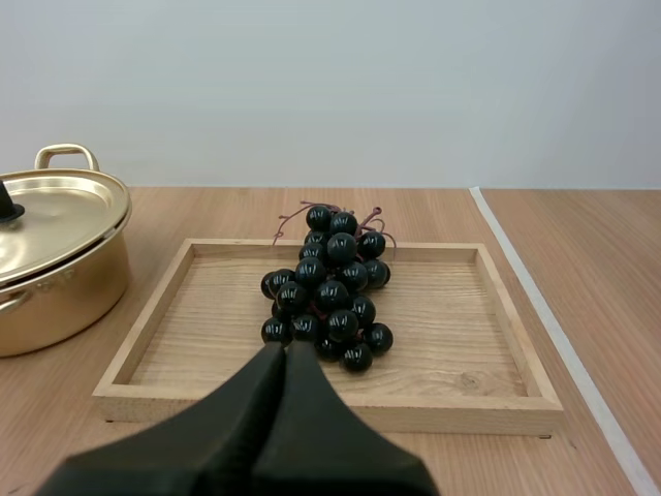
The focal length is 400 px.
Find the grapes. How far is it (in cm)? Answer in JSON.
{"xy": [329, 289], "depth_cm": 25.0}
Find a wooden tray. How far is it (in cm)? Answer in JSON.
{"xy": [454, 341], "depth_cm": 27.3}
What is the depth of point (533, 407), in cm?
21.4
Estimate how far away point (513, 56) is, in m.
0.388
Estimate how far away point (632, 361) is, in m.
0.267
